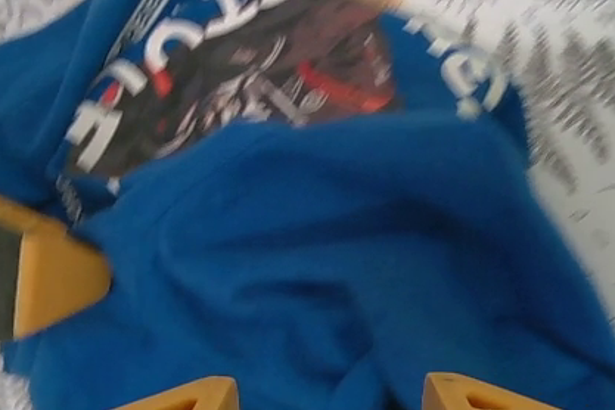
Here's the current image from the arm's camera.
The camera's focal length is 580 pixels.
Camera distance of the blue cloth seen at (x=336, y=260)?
183 millimetres
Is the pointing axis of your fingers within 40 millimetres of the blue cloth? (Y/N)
Y
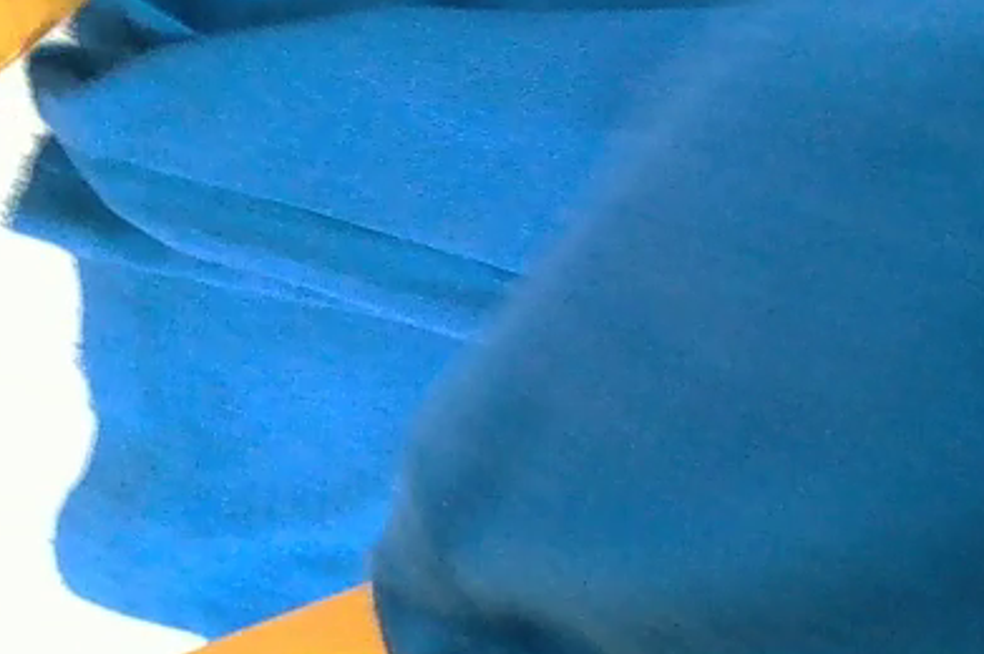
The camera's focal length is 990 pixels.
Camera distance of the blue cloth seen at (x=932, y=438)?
58 millimetres
